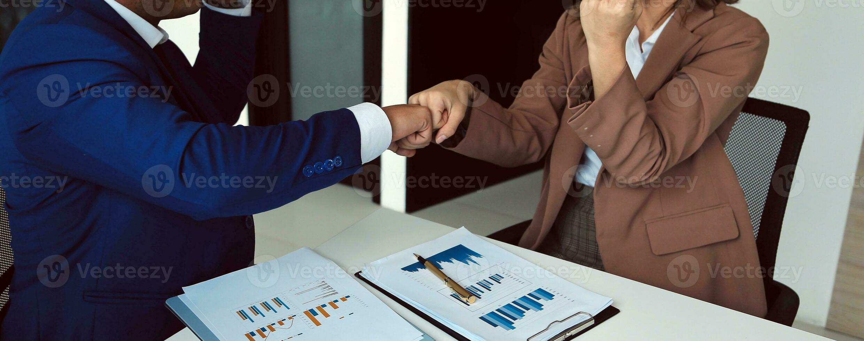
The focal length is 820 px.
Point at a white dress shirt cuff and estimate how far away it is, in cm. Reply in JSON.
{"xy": [372, 130], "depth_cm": 129.0}
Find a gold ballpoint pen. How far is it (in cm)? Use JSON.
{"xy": [448, 280], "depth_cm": 124.7}
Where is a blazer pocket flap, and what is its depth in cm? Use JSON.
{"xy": [691, 230], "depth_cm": 152.0}
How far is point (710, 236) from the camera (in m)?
1.512
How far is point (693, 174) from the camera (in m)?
1.539
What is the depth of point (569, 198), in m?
1.723
